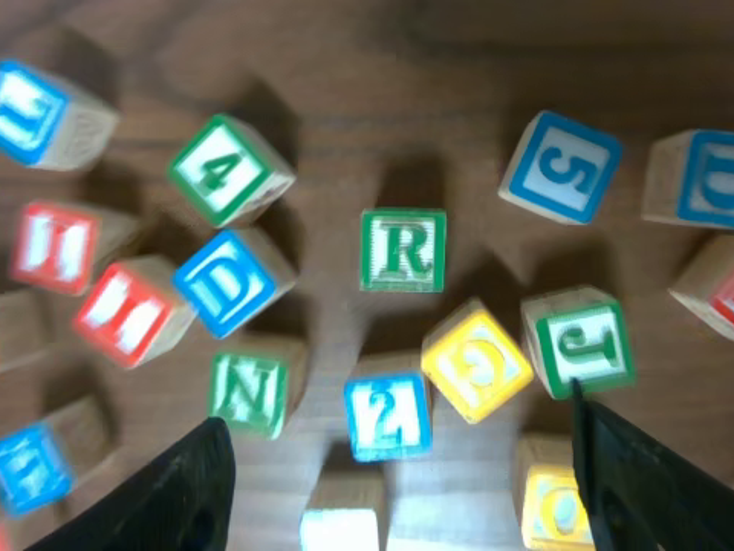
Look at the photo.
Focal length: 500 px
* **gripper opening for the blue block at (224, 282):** 3.0 centimetres
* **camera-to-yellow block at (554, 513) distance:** 18.1 centimetres
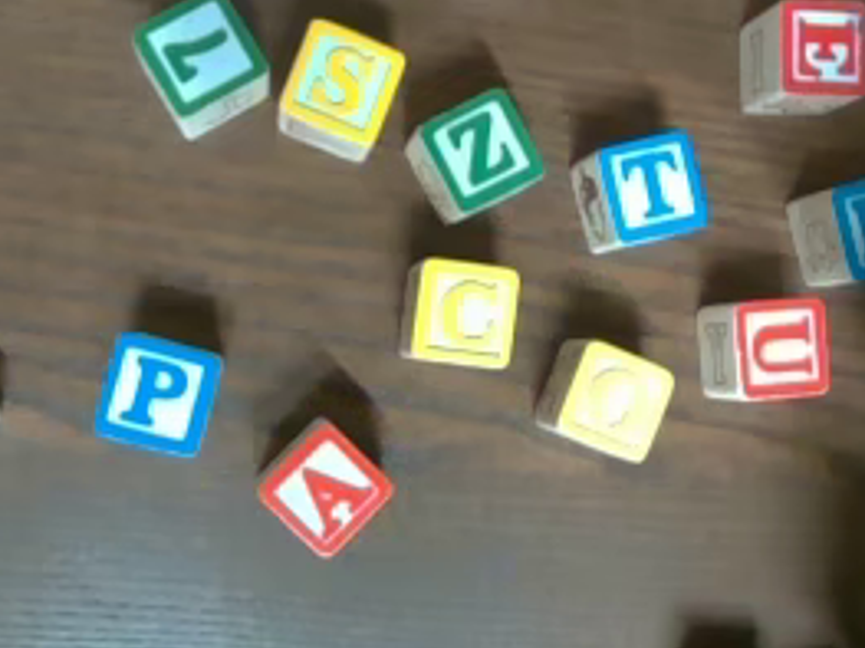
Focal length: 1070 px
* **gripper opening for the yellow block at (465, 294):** 3.3 centimetres
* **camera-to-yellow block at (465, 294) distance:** 31.9 centimetres
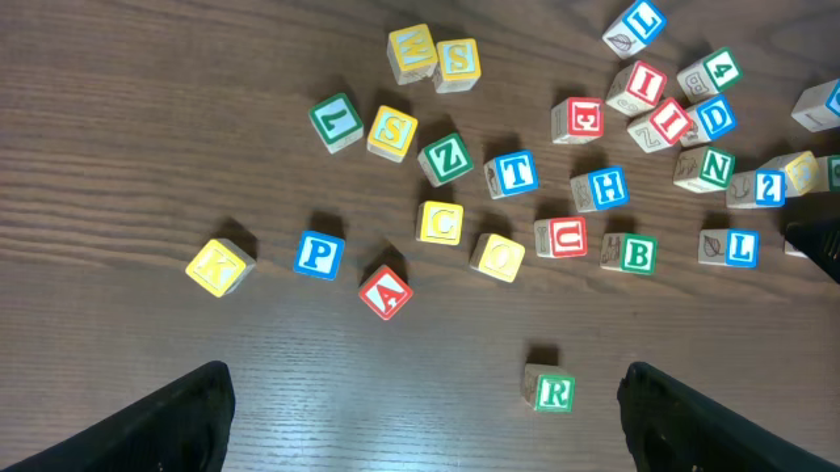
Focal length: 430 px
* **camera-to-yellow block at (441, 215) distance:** 31.9 centimetres
